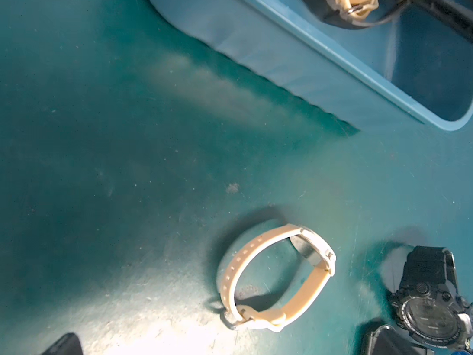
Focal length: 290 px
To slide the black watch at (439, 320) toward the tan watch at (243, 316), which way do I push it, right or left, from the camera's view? left
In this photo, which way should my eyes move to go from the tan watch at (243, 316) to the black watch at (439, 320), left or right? right
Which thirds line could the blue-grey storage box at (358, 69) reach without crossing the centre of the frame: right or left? right
